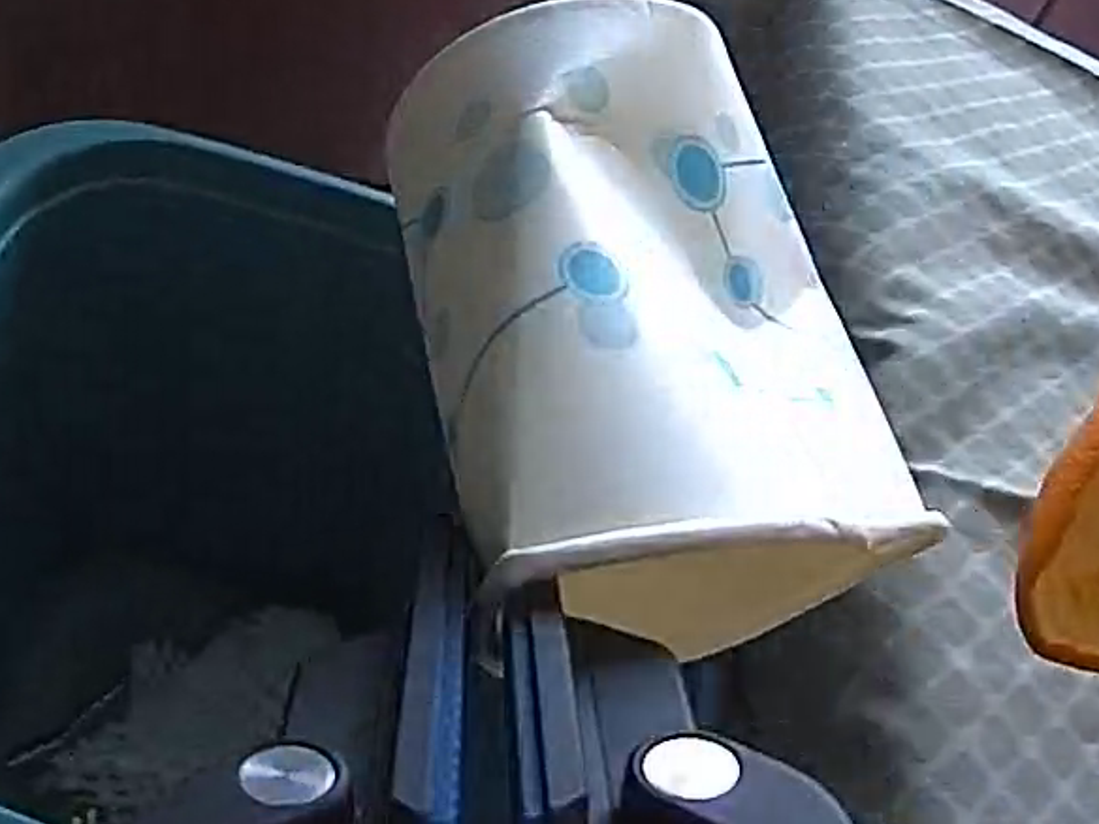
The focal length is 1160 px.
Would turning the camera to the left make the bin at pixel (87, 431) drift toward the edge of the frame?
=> no
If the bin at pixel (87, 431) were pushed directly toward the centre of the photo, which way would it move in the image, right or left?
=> right
